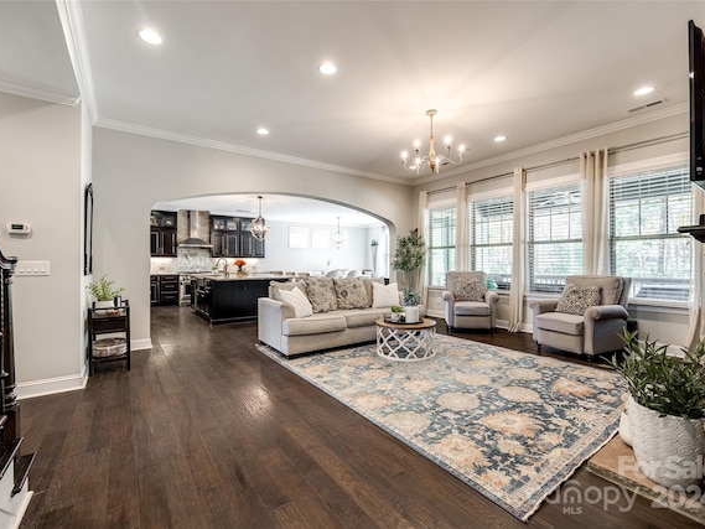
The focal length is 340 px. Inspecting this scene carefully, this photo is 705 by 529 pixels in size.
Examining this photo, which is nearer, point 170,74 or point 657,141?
point 170,74

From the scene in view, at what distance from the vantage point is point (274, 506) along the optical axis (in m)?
1.62

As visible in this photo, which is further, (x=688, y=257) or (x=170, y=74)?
(x=688, y=257)

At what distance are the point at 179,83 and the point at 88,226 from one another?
6.11ft

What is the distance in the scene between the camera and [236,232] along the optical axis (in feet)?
35.3

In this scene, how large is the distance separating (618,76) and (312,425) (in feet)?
14.3

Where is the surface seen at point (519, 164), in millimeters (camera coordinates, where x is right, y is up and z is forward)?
(2824, 1696, 5692)

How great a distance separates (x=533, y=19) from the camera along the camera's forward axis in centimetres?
255

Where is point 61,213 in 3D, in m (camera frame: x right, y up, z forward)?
(-2.68, 0.47, 3.05)

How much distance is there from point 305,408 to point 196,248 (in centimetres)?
884

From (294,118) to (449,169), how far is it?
3.56 m

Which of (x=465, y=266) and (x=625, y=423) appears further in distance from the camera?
(x=465, y=266)

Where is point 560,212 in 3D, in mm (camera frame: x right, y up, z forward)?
(3261, 815, 5286)

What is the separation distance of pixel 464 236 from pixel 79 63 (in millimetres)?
5866

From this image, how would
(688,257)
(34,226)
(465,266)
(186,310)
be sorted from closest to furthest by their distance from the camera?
1. (34,226)
2. (688,257)
3. (465,266)
4. (186,310)

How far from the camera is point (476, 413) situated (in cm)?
256

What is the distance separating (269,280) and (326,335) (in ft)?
10.7

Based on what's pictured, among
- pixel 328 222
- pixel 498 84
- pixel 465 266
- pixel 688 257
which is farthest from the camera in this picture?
pixel 328 222

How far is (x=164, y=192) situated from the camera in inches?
181

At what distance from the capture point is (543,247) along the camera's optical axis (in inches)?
217

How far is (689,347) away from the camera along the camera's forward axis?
13.0 ft

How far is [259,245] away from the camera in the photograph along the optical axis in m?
11.2

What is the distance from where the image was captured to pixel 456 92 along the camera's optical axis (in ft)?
11.9
